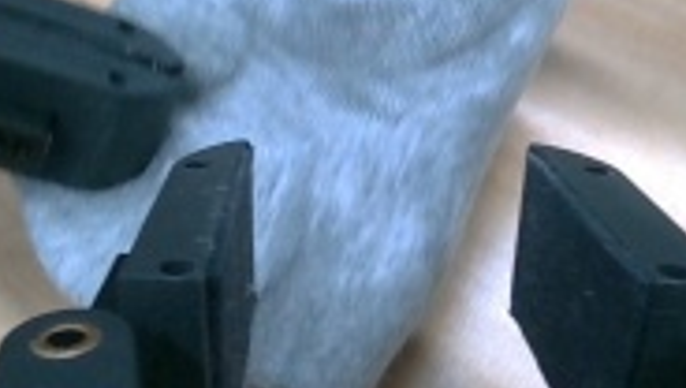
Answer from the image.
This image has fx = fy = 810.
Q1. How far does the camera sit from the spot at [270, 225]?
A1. 10.6 cm

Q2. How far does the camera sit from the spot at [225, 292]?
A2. 7.8 cm

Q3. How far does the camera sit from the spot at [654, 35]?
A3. 15.7 cm

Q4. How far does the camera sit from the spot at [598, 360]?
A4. 7.9 cm

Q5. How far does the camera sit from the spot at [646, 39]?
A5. 15.7 cm

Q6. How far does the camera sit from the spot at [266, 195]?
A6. 11.0 cm

